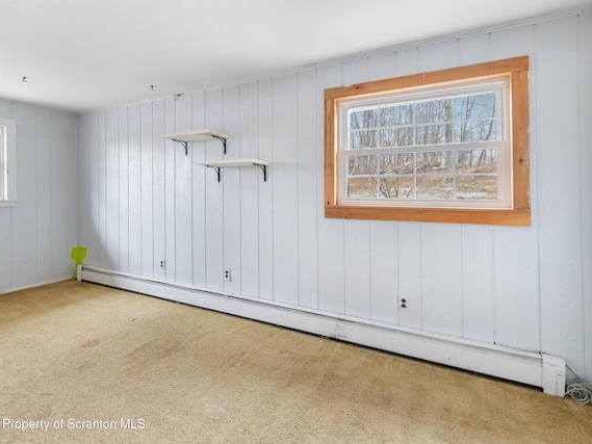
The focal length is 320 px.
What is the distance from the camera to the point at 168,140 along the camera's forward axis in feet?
11.5

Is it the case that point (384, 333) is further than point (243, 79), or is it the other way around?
point (243, 79)

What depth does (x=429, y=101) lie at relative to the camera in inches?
91.8

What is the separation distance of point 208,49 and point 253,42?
37 cm

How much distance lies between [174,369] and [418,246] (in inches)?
74.5

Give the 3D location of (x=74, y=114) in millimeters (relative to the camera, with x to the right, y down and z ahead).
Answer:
(-2977, -1439, 4225)

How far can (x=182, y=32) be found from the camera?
2140 millimetres

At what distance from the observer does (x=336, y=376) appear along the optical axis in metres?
2.02

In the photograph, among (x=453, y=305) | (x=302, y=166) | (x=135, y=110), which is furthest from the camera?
(x=135, y=110)

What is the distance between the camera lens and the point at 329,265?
2.65 metres

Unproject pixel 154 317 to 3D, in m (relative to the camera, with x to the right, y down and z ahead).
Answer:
(-1.34, 0.90, 2.98)

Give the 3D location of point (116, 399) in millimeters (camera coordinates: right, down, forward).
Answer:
(-1001, 989, 1751)

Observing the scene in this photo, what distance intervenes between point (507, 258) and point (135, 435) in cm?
234

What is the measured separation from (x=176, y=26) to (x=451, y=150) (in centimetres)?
205

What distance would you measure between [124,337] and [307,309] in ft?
4.95

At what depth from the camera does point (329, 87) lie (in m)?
2.62

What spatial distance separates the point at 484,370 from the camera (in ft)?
6.74

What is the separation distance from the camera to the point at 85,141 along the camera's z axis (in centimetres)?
419

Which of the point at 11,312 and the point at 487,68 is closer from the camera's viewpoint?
the point at 487,68

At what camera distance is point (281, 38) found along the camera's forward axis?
2243mm

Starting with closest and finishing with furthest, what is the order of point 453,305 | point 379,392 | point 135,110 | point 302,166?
point 379,392
point 453,305
point 302,166
point 135,110

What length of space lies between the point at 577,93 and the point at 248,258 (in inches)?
105
